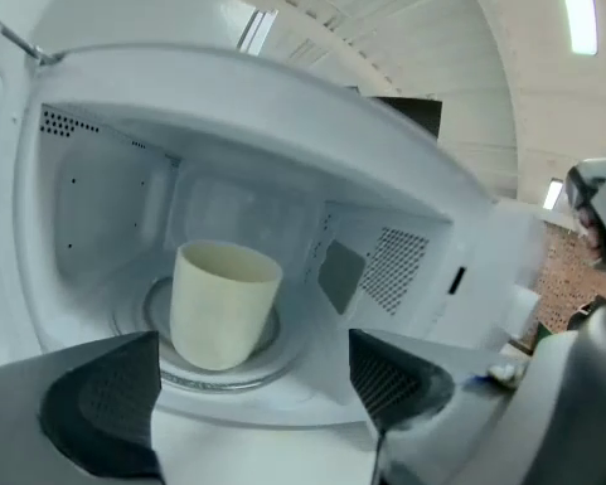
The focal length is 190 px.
Q1. 4.7 inches — is pixel (345, 329) closer than that to the camera? (yes/no)
A1. no

Q2. 2.7 inches — is pixel (311, 382) closer than that to the camera? (yes/no)
A2. no

Q3. 5 inches — is pixel (300, 98) closer than that to the camera? (yes/no)
A3. yes

Q4. 6.9 inches — is pixel (207, 120) closer than that to the camera? (yes/no)
A4. yes

Q5. 5 inches — is pixel (156, 102) closer than that to the camera? (yes/no)
A5. yes

Q6. 7 inches — is pixel (284, 246) closer than that to the camera? (yes/no)
A6. no

Q7. How far does pixel (292, 382) lie from the point of view of this shot?
A7. 6.3 inches

Q8. need distance pixel (345, 329) to pixel (156, 102)
A8. 9.4 inches

